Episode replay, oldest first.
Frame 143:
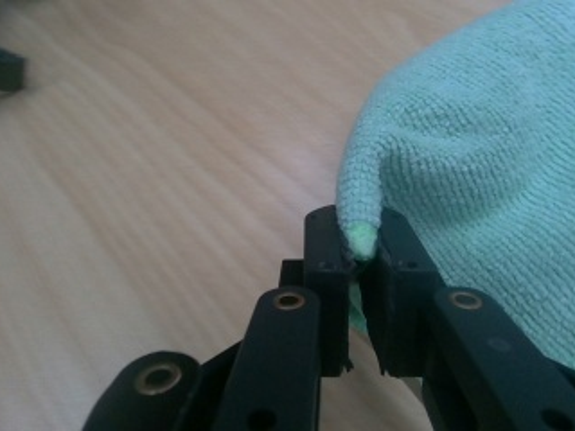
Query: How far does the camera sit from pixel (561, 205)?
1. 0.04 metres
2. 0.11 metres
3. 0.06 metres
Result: 2
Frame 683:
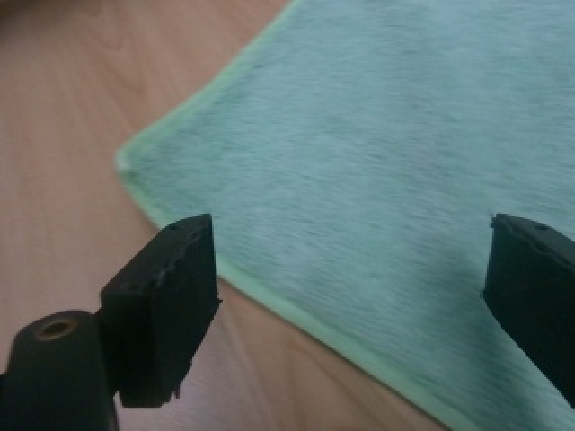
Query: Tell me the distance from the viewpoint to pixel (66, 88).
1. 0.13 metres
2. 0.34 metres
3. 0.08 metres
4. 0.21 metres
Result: 4
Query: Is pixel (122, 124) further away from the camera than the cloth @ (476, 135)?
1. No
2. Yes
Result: 2
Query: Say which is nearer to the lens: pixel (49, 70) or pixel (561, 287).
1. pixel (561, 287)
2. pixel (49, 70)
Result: 1
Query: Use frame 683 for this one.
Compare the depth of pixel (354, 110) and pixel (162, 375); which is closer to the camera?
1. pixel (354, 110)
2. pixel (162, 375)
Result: 2
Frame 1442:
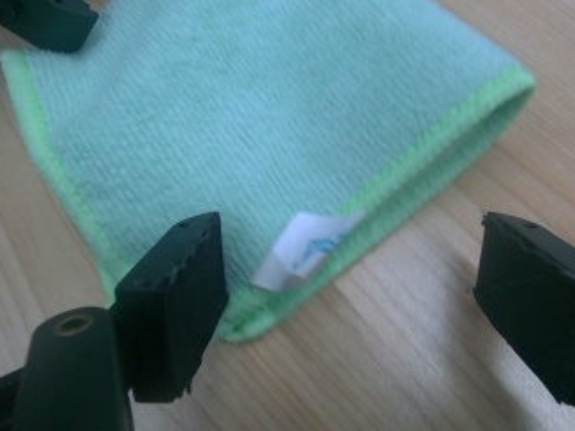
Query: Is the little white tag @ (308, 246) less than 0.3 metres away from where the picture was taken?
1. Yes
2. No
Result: 1
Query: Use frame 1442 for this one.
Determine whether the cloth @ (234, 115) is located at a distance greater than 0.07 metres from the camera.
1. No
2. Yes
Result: 2
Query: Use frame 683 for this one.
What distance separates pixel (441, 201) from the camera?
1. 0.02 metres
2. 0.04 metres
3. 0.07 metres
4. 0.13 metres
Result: 4
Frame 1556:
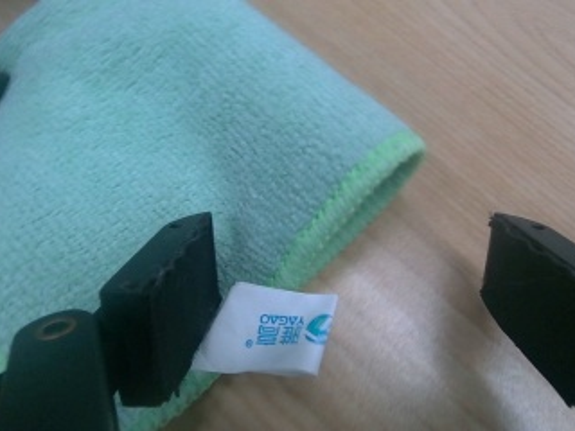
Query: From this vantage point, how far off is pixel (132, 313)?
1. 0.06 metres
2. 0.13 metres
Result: 1
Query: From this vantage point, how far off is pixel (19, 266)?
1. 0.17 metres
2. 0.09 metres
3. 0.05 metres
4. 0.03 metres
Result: 2
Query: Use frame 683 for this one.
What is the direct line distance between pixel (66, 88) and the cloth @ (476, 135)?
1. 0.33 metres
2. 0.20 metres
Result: 2
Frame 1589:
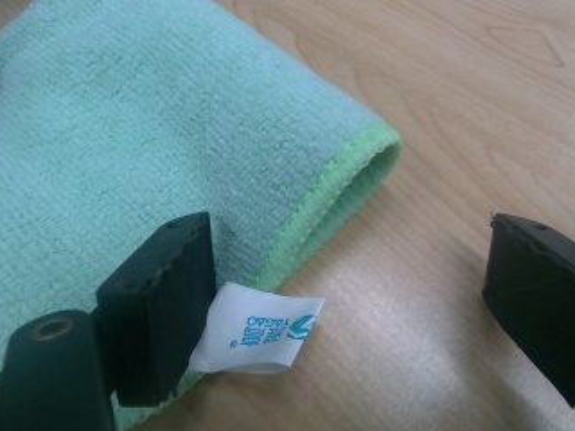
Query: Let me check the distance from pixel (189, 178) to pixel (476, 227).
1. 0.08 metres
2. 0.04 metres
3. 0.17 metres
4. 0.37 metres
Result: 1
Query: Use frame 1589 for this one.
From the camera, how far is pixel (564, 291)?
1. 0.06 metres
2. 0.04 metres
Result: 1
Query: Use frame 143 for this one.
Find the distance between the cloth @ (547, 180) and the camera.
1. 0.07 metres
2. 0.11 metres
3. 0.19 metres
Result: 2
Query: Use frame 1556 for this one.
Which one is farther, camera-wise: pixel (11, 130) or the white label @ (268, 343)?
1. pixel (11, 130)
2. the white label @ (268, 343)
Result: 1
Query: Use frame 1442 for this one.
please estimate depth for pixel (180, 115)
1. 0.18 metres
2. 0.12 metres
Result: 2
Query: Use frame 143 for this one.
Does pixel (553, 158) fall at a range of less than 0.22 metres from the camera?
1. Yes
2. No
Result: 1
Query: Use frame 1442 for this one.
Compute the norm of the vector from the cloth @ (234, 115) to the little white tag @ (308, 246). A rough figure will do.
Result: 0.05 metres.
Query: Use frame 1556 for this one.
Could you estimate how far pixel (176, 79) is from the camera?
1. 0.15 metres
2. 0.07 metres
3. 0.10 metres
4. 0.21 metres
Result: 3
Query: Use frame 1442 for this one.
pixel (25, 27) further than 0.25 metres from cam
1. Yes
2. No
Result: 2
